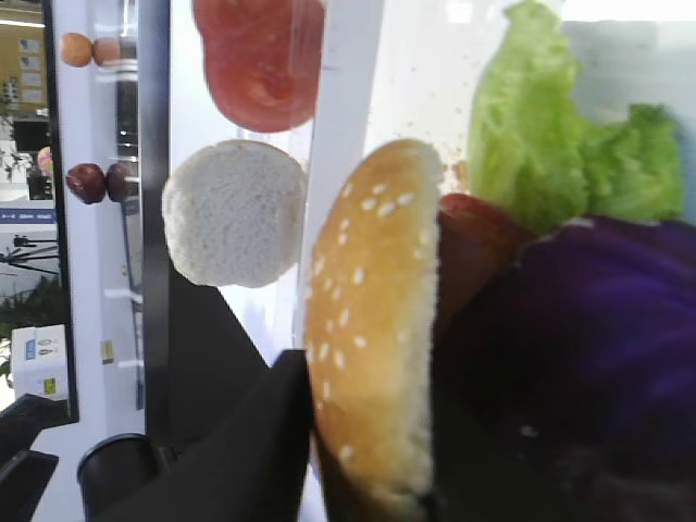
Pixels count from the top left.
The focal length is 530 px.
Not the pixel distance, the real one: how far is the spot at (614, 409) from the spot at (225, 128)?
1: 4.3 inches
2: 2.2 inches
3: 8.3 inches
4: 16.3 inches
4
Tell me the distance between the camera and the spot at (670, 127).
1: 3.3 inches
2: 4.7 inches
2
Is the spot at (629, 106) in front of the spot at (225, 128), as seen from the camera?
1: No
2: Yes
2
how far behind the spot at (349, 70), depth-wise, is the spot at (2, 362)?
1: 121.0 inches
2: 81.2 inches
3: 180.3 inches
1
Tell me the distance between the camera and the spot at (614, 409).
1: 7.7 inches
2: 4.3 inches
2
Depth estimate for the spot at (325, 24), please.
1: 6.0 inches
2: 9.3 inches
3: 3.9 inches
2
